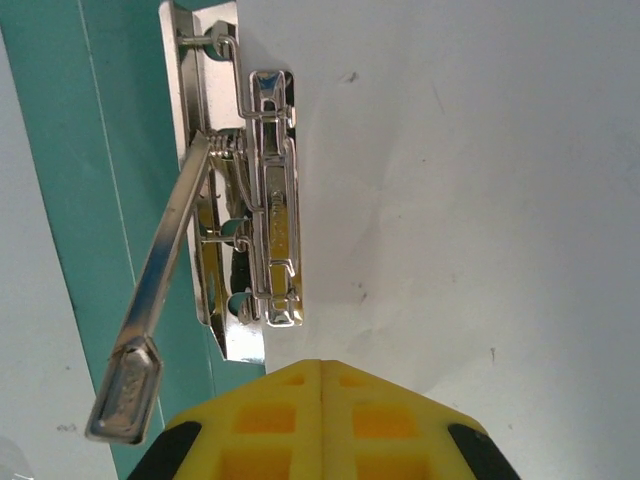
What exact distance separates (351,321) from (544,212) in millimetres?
63

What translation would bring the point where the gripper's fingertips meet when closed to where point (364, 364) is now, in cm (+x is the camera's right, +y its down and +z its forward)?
(1.3, 0.5, 2.9)

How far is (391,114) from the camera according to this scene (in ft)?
0.329

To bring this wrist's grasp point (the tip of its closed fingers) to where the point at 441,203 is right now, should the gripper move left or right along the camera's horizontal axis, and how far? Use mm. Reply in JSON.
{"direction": "right", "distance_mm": 32}

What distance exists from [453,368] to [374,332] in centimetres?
2.9

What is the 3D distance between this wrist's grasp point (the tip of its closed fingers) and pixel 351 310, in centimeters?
2.8

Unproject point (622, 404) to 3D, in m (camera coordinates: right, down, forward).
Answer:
(0.101, 0.055, 0.130)

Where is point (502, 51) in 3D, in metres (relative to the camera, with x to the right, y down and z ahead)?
(0.046, -0.047, 0.096)

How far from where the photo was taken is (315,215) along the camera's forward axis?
10.8cm

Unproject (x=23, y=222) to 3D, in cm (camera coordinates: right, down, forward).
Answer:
(-8.1, -0.5, 10.7)

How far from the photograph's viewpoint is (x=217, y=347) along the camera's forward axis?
11.7 centimetres

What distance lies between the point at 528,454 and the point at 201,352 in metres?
0.117

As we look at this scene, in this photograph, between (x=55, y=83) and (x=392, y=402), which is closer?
(x=392, y=402)

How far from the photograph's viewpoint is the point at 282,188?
0.317 feet

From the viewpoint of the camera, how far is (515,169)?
10.5 centimetres

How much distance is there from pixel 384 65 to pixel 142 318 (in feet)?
0.262

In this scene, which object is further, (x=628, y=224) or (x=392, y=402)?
(x=628, y=224)

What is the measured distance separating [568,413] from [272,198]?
0.122 meters

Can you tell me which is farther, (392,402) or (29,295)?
(29,295)

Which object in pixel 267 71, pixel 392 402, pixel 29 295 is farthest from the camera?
pixel 29 295

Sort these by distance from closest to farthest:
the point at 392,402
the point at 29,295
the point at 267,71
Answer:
1. the point at 392,402
2. the point at 267,71
3. the point at 29,295

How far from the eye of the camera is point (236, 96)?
0.092 meters

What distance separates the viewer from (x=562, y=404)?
0.424 ft

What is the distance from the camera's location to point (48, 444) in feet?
0.426

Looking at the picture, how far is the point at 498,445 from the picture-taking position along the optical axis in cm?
13.4

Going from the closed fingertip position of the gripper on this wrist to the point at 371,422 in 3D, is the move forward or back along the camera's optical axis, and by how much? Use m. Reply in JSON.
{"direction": "back", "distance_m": 0.022}
